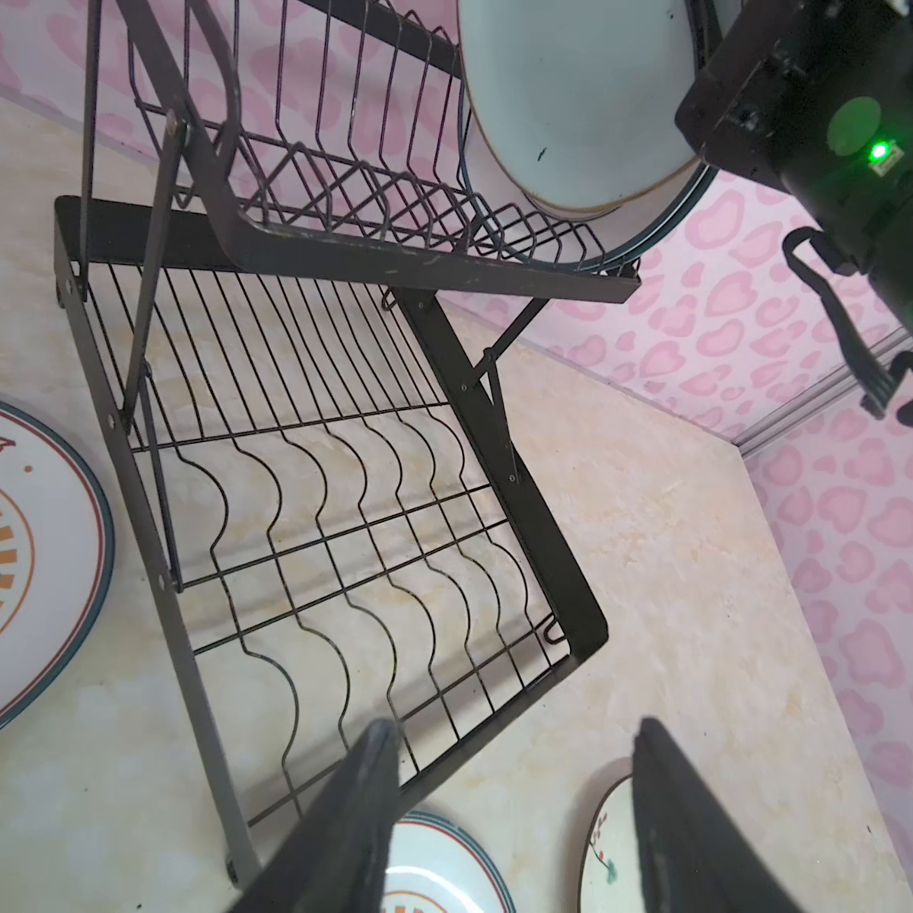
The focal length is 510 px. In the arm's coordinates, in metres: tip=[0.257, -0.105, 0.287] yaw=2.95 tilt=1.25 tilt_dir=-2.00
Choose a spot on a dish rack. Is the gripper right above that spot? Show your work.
Dish rack: pixel (556, 544)
Going straight down, the gripper lands at: (207, 854)
Gap right in the picture ≈ 0.198 m
Gap up in the picture ≈ 0.214 m
Picture right, in the arm's axes = (cos(yaw), sin(yaw)) = (cos(2.95), sin(2.95)) = (-0.982, 0.190)
Picture up, in the arm's axes = (-sin(yaw), cos(yaw)) = (-0.190, -0.982)
Move = gap right × picture right + gap up × picture up = 0.198 × (-0.982, 0.190) + 0.214 × (-0.190, -0.982) = (-0.235, -0.173) m
New position = tip + move = (0.257, -0.105) + (-0.235, -0.173) = (0.022, -0.278) m
Distance to move = √((-0.235)² + (-0.173)²) = 0.292 m
Lined up (within 0.02 m)? 0.292 ≥ 0.02, so no
